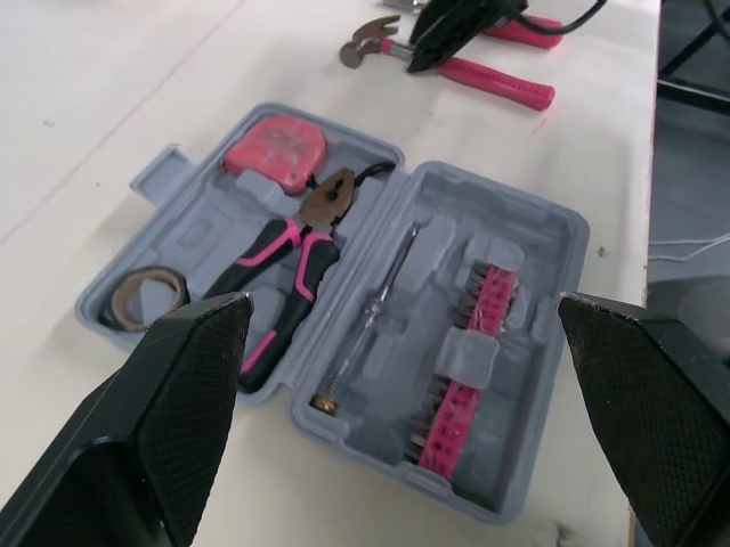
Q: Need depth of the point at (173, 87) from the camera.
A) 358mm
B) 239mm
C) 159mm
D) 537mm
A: A
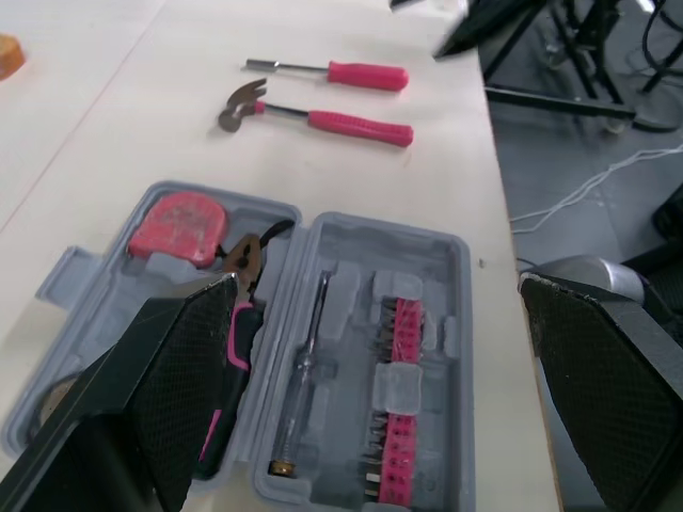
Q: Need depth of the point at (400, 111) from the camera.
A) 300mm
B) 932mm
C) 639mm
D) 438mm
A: D
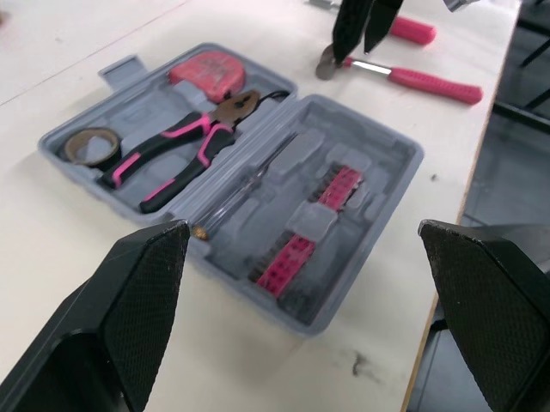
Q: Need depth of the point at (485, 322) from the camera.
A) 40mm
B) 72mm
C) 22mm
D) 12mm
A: B
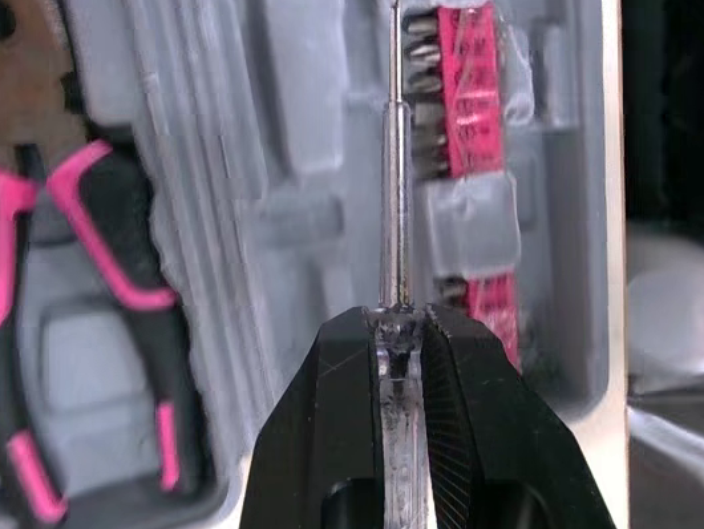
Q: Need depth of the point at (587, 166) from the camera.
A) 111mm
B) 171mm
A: B
